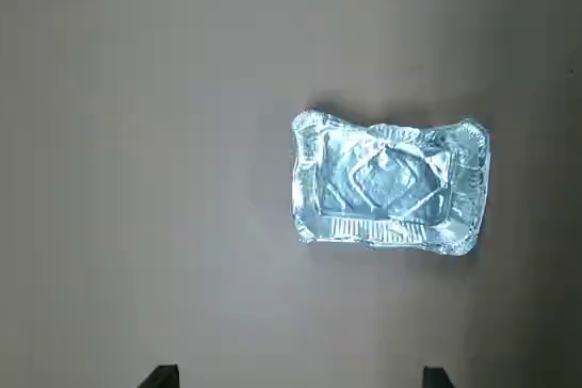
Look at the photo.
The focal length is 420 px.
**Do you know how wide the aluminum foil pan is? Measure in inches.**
About 5.6 inches

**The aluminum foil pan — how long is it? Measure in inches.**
About 8.9 inches

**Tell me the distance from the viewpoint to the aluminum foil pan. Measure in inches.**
About 20.6 inches

